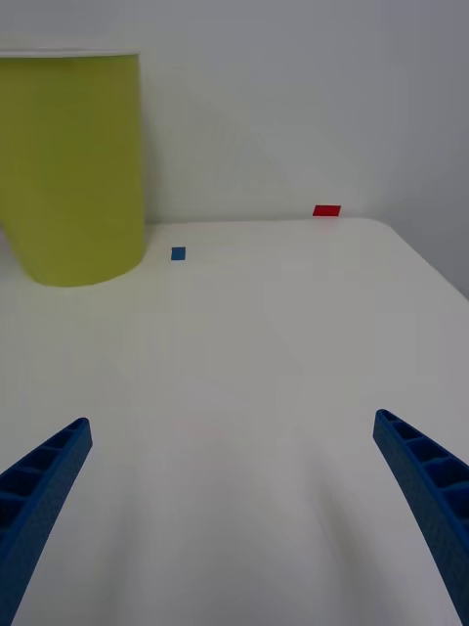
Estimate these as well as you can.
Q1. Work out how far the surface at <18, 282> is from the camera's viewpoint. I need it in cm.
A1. 45.8 centimetres

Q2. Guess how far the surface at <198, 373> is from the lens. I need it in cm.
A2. 33.9 centimetres

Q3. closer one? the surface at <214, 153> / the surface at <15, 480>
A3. The surface at <15, 480>

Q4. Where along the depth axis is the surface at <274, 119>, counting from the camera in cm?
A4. 53.2 centimetres

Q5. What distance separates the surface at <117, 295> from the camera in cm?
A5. 43.7 centimetres

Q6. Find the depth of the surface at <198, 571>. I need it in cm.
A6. 21.4 centimetres

